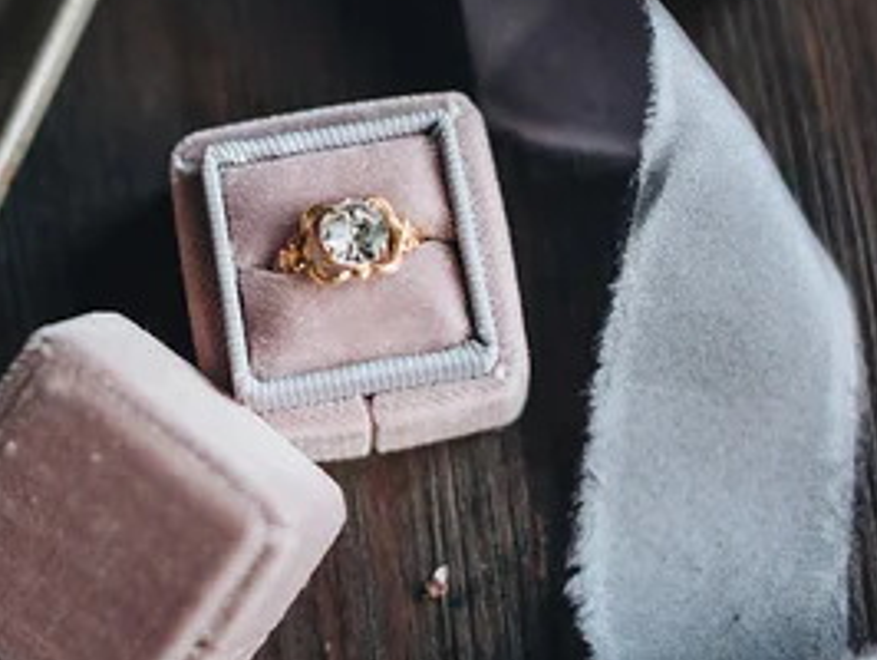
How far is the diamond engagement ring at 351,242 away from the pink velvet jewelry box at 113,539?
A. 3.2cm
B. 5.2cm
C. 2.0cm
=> B
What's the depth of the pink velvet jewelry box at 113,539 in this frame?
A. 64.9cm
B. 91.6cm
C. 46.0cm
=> C
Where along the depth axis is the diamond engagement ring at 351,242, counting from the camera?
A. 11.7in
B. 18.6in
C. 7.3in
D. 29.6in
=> B
